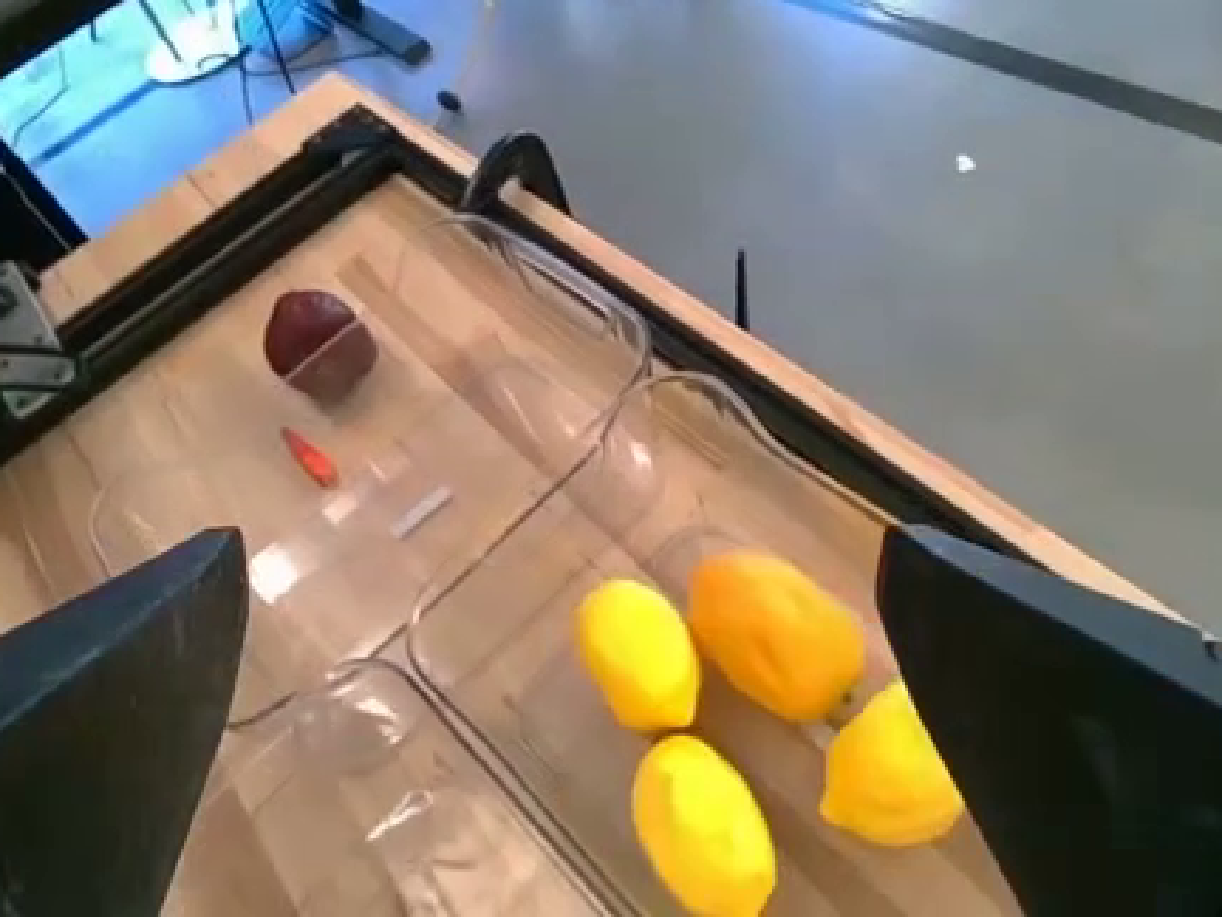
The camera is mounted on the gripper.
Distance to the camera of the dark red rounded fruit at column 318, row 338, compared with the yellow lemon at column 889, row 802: farther.
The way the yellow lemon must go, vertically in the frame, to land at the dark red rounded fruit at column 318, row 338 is up.
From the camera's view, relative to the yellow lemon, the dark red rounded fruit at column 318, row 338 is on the left.
